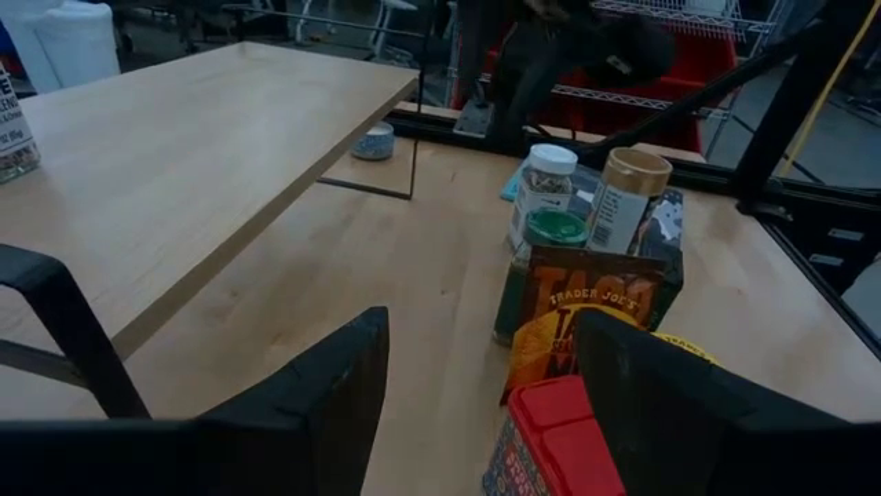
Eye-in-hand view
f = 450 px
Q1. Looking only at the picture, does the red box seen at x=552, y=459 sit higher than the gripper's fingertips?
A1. no

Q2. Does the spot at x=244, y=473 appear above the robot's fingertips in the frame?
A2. no

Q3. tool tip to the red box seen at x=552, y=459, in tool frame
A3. right by 3.6 cm, down by 9.4 cm, forward by 5.3 cm

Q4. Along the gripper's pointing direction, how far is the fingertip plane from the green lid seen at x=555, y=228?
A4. around 19.3 cm

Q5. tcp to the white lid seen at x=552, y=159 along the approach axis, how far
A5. around 31.6 cm

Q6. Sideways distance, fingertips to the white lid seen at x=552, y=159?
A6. right by 8.8 cm

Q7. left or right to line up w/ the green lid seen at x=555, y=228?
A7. right

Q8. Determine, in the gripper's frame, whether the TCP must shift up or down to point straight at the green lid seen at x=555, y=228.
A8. down

